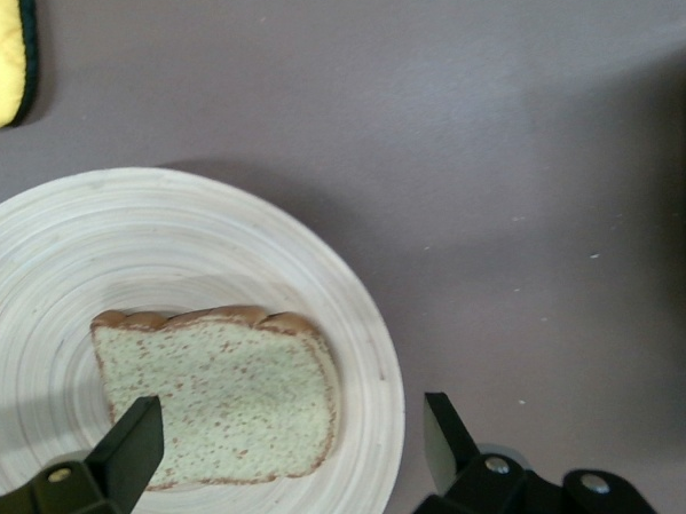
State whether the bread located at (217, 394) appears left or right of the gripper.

Going by the photo, left.

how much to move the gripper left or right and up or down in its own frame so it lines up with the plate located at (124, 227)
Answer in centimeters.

Move 10.1 cm left and 5.7 cm up.

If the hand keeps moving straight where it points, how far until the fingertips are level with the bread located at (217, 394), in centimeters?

About 10.3 cm.

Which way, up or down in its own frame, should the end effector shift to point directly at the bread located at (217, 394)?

Shift down.

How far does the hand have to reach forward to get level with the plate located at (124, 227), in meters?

0.096 m.

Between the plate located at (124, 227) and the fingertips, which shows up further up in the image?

In the image, the plate located at (124, 227) appears further up.

